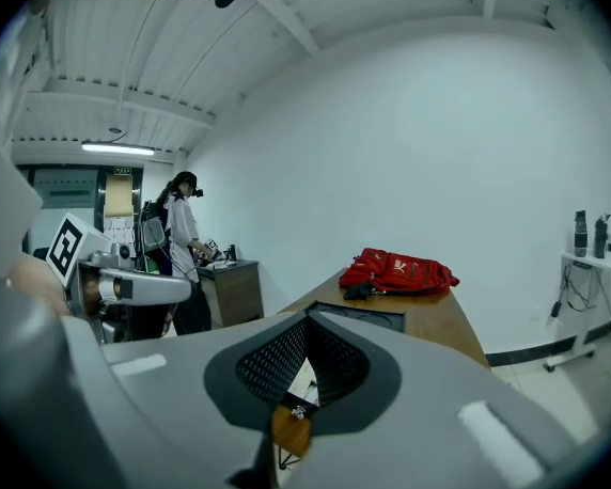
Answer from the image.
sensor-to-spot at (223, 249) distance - 1.99 metres
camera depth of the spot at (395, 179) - 0.85 metres
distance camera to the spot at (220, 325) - 1.35 metres
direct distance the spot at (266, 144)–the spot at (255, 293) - 1.49 metres
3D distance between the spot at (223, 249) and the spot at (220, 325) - 0.99 metres
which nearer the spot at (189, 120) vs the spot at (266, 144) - the spot at (266, 144)
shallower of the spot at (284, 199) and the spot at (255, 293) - the spot at (284, 199)
